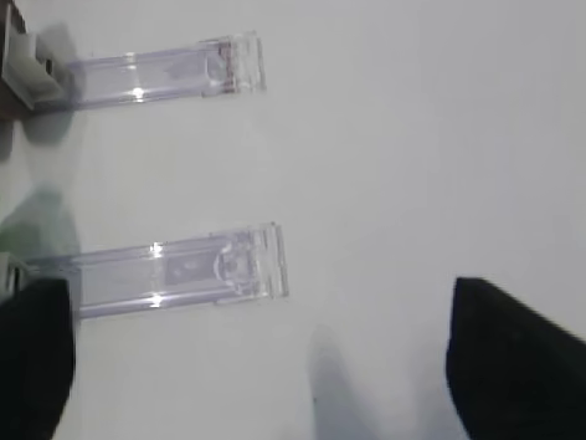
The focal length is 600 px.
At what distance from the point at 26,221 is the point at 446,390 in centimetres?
23.6

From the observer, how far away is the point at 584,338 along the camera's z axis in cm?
29.3

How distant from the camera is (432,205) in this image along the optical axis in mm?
320

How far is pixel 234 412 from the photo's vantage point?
29.1 centimetres

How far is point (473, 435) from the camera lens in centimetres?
11.5

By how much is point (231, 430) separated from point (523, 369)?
0.216 meters

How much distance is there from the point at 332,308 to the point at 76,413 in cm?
13.4

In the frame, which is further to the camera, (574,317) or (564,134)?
(564,134)

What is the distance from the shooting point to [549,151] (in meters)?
0.326

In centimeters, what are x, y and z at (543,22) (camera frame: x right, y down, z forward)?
(14.3, -11.3, 35.4)

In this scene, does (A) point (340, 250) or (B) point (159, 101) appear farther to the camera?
(B) point (159, 101)

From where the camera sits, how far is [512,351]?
0.323ft

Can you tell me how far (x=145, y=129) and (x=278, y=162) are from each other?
82mm

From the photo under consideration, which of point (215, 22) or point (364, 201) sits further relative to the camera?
point (215, 22)

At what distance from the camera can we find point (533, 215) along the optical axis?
31.4 centimetres

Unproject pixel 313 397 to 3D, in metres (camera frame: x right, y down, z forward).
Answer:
(0.009, 0.083, 0.291)

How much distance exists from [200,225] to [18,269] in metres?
0.093

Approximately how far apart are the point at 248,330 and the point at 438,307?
0.094 meters

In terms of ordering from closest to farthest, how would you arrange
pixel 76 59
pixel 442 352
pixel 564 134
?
pixel 442 352
pixel 564 134
pixel 76 59

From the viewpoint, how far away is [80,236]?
1.071ft

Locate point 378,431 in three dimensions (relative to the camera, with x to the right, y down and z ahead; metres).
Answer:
(0.038, 0.096, 0.284)

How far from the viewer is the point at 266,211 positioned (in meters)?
0.325

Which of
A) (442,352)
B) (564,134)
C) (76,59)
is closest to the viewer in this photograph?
(442,352)
